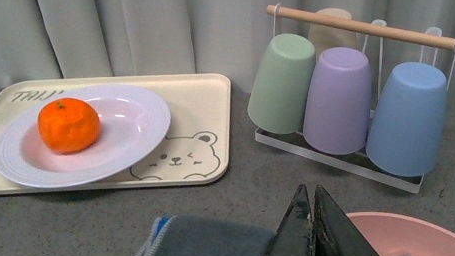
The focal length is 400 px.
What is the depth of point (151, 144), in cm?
51.7
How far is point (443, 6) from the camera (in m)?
0.595
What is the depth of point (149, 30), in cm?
63.8
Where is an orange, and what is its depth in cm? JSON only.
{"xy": [68, 121], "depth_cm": 50.7}
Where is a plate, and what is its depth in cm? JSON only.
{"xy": [134, 115], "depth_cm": 60.3}
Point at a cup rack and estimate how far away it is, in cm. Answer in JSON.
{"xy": [357, 163], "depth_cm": 51.2}
